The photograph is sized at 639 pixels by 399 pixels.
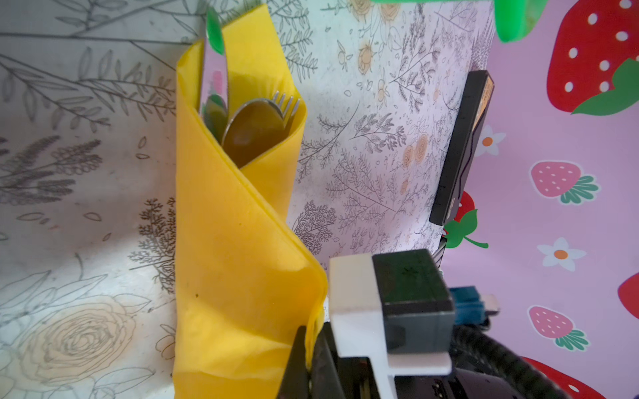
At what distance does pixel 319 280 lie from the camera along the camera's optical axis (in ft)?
0.305

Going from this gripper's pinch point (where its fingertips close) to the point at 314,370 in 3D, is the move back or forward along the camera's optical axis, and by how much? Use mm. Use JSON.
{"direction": "back", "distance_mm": 25}

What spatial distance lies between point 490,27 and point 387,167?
1.143ft

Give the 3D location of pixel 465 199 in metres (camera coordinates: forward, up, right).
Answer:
(0.548, 0.024, 0.382)

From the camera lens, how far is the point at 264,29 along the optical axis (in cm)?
11.6

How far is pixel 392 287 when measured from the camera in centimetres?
8.7

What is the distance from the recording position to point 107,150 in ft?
0.294

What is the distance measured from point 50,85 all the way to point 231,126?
6.0 centimetres

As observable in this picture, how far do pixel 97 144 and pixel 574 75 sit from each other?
650 millimetres

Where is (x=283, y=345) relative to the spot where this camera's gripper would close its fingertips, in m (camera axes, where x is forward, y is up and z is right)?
(0.012, -0.010, -0.012)

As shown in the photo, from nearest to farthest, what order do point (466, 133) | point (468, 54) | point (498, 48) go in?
1. point (468, 54)
2. point (466, 133)
3. point (498, 48)

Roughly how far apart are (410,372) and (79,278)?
0.143 meters

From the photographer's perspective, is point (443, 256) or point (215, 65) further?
point (443, 256)

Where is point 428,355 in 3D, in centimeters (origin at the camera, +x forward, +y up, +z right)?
(9.0, -5.5, 4.7)

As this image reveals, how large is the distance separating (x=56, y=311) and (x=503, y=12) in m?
0.221

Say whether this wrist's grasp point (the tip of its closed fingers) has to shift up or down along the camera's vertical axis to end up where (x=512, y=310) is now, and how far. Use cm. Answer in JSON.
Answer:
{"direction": "down", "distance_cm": 16.8}

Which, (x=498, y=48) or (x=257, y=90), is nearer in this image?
(x=257, y=90)

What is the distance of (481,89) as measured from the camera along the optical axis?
358mm

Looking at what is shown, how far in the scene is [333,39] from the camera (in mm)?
153

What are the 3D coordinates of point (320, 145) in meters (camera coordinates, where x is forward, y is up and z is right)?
(0.172, 0.046, 0.008)

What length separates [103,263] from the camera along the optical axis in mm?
98

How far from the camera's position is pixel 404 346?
0.287ft

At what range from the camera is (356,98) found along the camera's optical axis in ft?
0.612

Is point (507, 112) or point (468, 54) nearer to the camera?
point (468, 54)

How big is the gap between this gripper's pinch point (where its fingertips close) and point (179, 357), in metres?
0.079

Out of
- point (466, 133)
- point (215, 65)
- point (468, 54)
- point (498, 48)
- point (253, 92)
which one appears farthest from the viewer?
point (498, 48)

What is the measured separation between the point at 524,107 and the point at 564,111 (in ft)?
0.185
